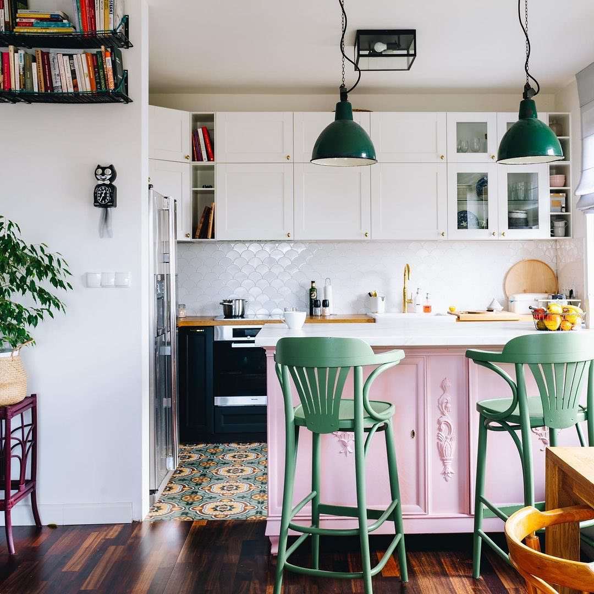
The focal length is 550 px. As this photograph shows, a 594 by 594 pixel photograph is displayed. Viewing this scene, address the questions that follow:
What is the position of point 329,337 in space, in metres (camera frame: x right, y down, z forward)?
(0.11, 0.14, 1.92)

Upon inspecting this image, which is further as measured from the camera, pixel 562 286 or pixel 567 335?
pixel 562 286

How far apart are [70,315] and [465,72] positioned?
3382 millimetres

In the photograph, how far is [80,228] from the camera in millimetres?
2852

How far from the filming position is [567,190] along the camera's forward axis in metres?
4.60

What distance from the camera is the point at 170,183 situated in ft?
14.2

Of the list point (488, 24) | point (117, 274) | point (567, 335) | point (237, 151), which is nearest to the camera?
point (567, 335)

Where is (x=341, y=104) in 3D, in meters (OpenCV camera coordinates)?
(0.21, -0.90, 2.60)

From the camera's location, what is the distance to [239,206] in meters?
4.41

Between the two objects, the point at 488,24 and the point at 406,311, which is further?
the point at 406,311

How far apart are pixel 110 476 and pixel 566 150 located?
4.17 metres

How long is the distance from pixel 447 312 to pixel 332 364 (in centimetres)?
308

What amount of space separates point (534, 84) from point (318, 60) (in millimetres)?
1889

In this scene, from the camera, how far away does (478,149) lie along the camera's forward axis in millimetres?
4500

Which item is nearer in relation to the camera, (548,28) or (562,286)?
(548,28)

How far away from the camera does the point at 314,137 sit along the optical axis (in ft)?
14.5

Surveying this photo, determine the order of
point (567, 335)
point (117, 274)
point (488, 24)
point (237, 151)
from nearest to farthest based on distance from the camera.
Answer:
point (567, 335) < point (117, 274) < point (488, 24) < point (237, 151)

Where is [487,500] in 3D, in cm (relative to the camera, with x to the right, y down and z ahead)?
(83, 88, 241)

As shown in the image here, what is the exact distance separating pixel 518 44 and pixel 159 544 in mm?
3759

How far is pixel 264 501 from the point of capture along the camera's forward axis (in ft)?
9.92

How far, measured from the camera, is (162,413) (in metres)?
3.23

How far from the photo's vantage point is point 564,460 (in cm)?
127

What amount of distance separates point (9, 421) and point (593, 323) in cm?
399
